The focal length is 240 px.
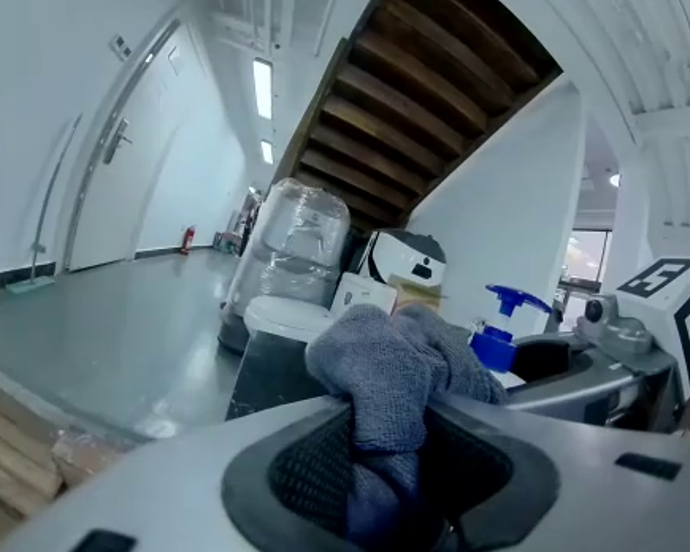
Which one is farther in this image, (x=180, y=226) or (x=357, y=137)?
(x=180, y=226)

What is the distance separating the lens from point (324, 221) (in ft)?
4.66

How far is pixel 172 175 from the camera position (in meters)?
2.34

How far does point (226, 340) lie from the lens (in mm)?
1318

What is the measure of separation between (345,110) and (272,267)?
1.32 metres

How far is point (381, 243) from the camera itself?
160.0cm

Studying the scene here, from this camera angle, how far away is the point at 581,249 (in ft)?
14.75

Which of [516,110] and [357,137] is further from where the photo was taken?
[357,137]

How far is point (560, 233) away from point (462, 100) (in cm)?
120.2

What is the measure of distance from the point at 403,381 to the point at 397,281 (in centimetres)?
128.9

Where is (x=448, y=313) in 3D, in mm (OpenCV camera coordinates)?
(733, 270, 1595)

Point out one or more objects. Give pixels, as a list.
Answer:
- blue pump [513,306]

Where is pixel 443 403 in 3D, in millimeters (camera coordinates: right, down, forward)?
(38, 51, 82)

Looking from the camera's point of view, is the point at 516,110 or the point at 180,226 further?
the point at 180,226

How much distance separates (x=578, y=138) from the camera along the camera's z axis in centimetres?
90.3

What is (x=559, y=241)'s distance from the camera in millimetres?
944

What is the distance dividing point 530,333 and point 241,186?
5.66 metres

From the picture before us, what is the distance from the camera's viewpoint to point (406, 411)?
0.268 ft
